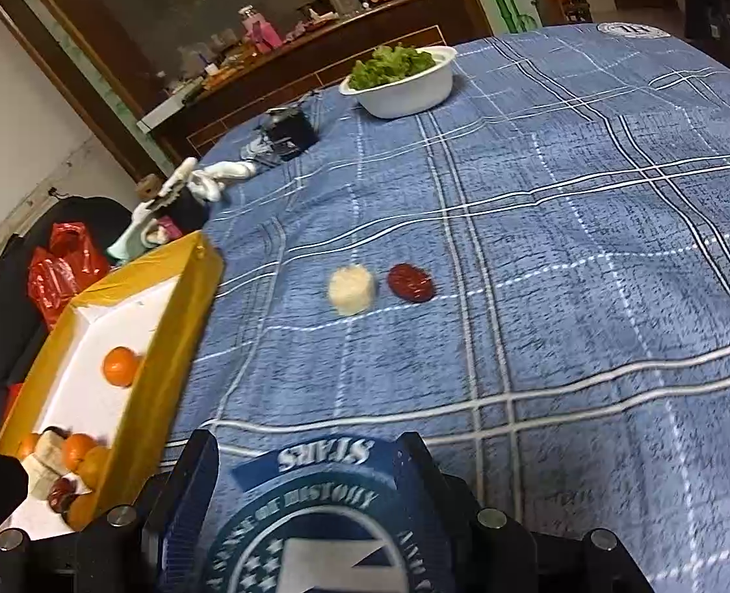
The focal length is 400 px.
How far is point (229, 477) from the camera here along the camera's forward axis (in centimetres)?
18.6

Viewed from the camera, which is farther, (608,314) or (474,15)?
(474,15)

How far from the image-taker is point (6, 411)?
2.380 feet

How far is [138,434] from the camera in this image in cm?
20.5

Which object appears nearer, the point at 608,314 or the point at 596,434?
the point at 596,434

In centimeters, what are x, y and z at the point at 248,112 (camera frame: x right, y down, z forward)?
(-36.8, -63.1, 120.9)

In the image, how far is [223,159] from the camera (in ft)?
2.061

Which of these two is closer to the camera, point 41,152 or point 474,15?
point 474,15

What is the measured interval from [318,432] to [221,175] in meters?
0.384

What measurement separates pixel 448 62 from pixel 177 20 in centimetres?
134.1

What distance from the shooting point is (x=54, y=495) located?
205 millimetres

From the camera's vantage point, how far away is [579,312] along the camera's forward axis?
0.179 meters

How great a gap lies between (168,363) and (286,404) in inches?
4.04

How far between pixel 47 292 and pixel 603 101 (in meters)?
1.161

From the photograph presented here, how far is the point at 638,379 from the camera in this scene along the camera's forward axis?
0.466 ft

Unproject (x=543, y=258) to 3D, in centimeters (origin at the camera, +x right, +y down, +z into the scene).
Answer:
(10.2, -2.3, 21.1)

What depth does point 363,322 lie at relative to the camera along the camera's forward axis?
235 mm
